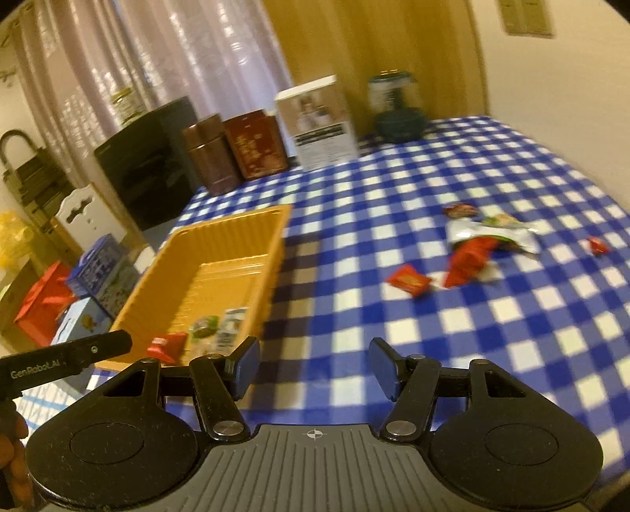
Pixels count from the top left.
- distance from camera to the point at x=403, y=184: 48cm
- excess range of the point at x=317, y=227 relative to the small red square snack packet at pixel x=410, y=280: 16cm
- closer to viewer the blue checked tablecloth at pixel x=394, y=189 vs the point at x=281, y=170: the blue checked tablecloth at pixel x=394, y=189
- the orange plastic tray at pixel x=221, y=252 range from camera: 46cm
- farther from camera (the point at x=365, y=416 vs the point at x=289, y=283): the point at x=289, y=283
